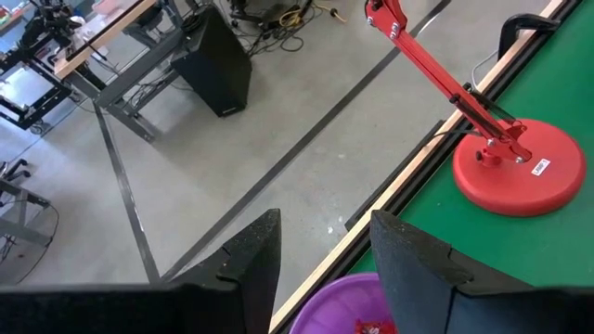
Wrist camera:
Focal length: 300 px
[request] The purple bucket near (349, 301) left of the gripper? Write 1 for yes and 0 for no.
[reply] 0
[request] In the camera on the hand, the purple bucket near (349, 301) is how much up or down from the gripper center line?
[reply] Move 17.9 cm down.
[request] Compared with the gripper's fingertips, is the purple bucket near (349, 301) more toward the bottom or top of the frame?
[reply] The purple bucket near (349, 301) is closer to the bottom edge than the gripper's fingertips.
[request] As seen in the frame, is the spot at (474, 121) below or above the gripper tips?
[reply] The spot at (474, 121) appears above the gripper tips in the frame.
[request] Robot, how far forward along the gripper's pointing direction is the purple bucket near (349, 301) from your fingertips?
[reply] Around 15.0 cm to go.
